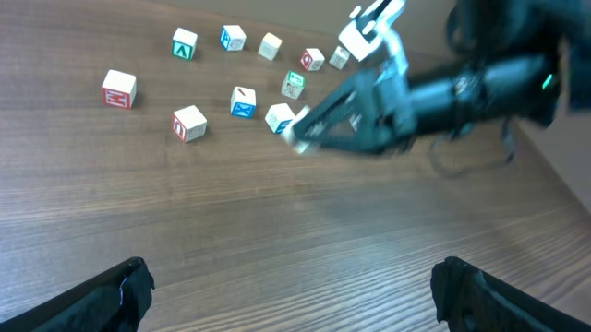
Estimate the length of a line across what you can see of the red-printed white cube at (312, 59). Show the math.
Physical size ~ 4.4 cm
Edge pixels: (301, 59), (324, 59)
Size in the image = 324 - 301 = 23 px
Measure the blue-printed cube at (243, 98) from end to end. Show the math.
Physical size ~ 4.1 cm
Edge pixels: (243, 88), (243, 116)
Size in the image = 116 - 88 = 28 px
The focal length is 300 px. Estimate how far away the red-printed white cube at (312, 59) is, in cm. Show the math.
Distance = focal length * physical size / size in the image = 300 * 4.4 / 23 = 57.4 cm
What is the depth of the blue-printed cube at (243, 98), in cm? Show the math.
Distance = focal length * physical size / size in the image = 300 * 4.1 / 28 = 43.9 cm
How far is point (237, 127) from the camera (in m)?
0.430
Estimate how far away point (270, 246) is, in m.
0.354
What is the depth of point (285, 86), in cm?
49.5
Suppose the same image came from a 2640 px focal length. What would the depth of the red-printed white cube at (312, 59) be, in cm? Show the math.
Distance = focal length * physical size / size in the image = 2640 * 4.4 / 23 = 505.0 cm
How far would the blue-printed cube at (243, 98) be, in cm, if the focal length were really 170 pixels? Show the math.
Distance = focal length * physical size / size in the image = 170 * 4.1 / 28 = 24.9 cm
